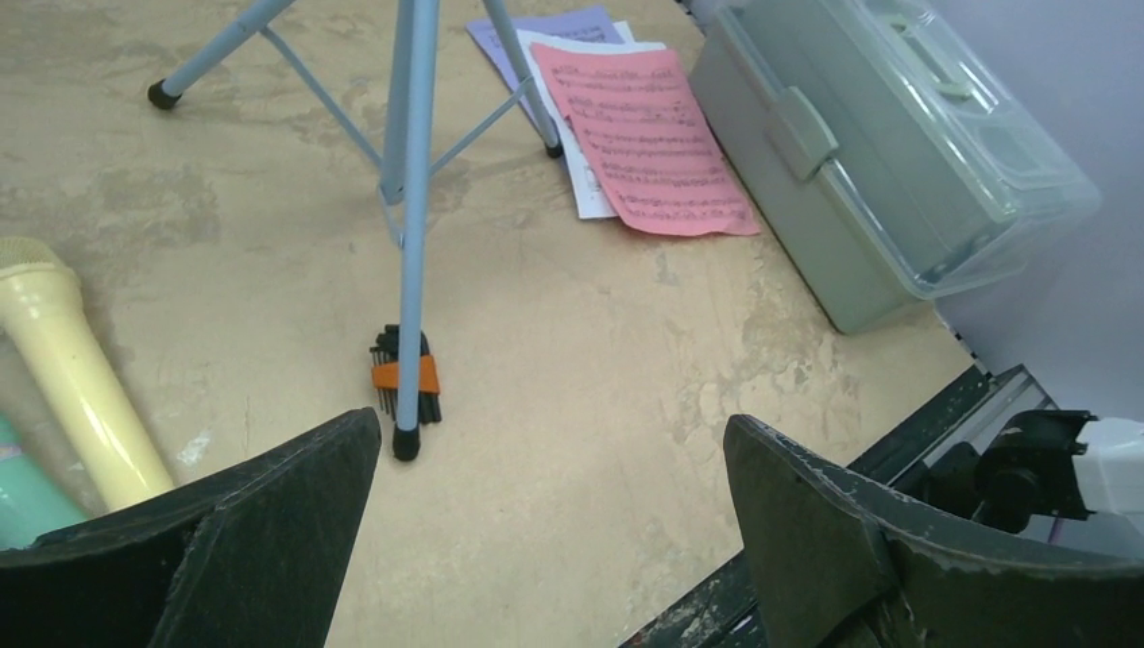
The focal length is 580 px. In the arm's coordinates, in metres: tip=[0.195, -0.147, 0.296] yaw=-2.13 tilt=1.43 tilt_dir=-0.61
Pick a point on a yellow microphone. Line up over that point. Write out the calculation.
Yellow microphone: pixel (45, 327)
Spot straight below the gripper: (418, 594)
Error right in the image ≈ -0.243 m
Error up in the image ≈ 0.125 m
Image right, in the arm's axes = (cos(yaw), sin(yaw)) = (cos(-2.13), sin(-2.13)) = (-0.531, -0.848)
Image up, in the arm's axes = (-sin(yaw), cos(yaw)) = (0.848, -0.531)
Move = error right × image right + error up × image up = -0.243 × (-0.531, -0.848) + 0.125 × (0.848, -0.531) = (0.235, 0.140) m
New position = tip + move = (0.195, -0.147) + (0.235, 0.140) = (0.430, -0.007) m
Length of the move = √(0.235² + 0.140²) = 0.274 m
Lined up already (within 0.02 m)? 0.274 ≥ 0.02, so no
